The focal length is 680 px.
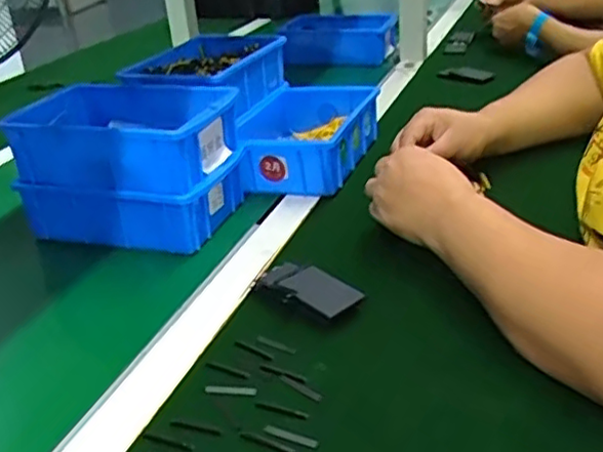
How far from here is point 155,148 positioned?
586 mm

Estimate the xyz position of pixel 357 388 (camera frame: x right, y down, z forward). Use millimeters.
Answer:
(37, 107, 447)

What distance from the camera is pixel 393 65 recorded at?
1.40 meters

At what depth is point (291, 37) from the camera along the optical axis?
1.38m

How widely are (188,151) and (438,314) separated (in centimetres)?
26.3

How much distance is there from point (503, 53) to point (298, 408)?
128.3 cm

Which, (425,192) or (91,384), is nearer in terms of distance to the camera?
(425,192)

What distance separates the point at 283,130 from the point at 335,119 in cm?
9.1

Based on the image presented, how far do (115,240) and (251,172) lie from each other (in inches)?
6.86

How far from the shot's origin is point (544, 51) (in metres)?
1.41

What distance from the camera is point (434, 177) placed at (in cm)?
55.6

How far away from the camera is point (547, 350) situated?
43.6 centimetres

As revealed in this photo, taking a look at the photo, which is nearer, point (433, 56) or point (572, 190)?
point (572, 190)

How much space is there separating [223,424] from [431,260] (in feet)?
0.74

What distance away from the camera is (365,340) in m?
0.49

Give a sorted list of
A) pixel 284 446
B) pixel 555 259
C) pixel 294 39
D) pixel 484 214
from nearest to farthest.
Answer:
1. pixel 284 446
2. pixel 555 259
3. pixel 484 214
4. pixel 294 39

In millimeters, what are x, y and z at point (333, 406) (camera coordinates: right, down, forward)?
(21, 115, 435)

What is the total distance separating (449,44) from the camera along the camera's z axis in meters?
1.60

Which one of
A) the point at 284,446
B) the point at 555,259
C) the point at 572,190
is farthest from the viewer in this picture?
the point at 572,190

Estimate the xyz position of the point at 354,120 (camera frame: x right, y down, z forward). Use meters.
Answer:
(0.062, -0.124, 0.798)

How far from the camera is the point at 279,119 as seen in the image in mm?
971

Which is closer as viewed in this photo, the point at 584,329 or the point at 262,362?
the point at 584,329

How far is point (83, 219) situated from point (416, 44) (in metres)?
0.93
